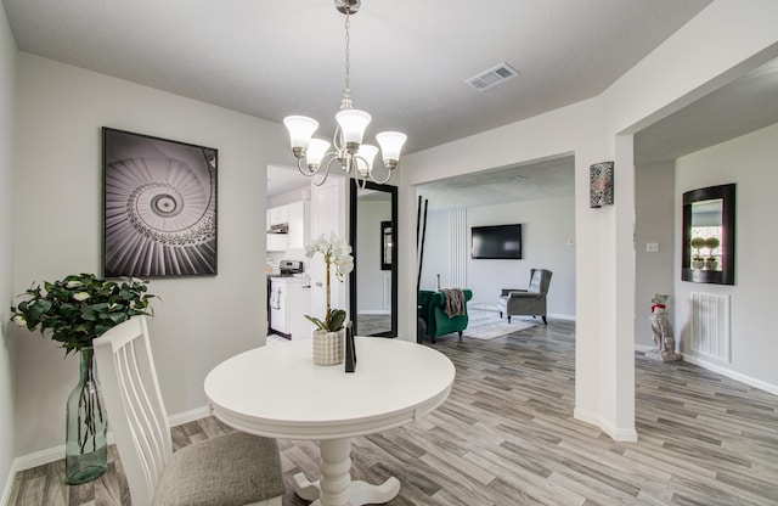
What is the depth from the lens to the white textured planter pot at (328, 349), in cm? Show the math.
Edges: (328, 331), (328, 366)
Real span parallel to the image plane ~ 16.4 cm
Span in pixels = 366 - 331 = 35 px
Focal length ~ 340 px
Depth = focal length * real span / span in pixels = 340 * 16.4 / 35 = 159.3 cm
